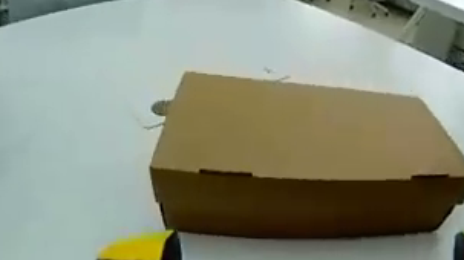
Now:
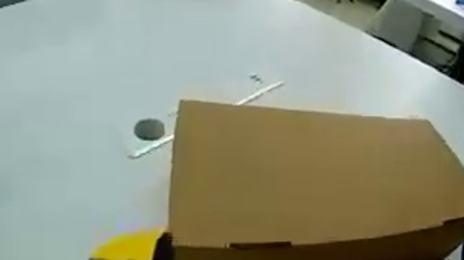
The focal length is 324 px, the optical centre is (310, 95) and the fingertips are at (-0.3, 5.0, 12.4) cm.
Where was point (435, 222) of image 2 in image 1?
[408, 175]
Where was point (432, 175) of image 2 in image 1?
[416, 140]
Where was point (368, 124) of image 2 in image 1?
[357, 97]
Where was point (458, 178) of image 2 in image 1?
[442, 143]
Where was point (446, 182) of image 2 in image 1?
[429, 146]
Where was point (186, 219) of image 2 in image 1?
[170, 156]
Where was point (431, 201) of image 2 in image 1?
[407, 158]
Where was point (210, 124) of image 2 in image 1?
[209, 90]
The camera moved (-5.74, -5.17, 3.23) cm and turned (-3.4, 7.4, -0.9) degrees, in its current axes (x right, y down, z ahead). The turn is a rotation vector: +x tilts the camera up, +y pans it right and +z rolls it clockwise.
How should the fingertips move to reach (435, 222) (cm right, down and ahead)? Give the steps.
In image 1: (408, 175)
Lens distortion: too large to triangulate
Estimated depth ~ 24.7 cm
Right of the camera ~ 10.7 cm
Down from the camera ~ 10.9 cm
From the fingertips = (right, down, depth) - fingertips = (10.7, 10.9, 24.7) - (-0.3, 5.0, 12.4) = (11.0, 5.9, 12.3) cm
Between the fingers? no
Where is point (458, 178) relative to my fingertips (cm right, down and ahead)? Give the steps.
In image 1: (442, 143)
Lens distortion: too large to triangulate
Estimated depth ~ 30.4 cm
Right of the camera ~ 15.4 cm
Down from the camera ~ 8.6 cm
From the fingertips = (right, down, depth) - fingertips = (15.4, 8.6, 30.4) - (-0.3, 5.0, 12.4) = (15.7, 3.6, 18.0) cm
Between the fingers? no
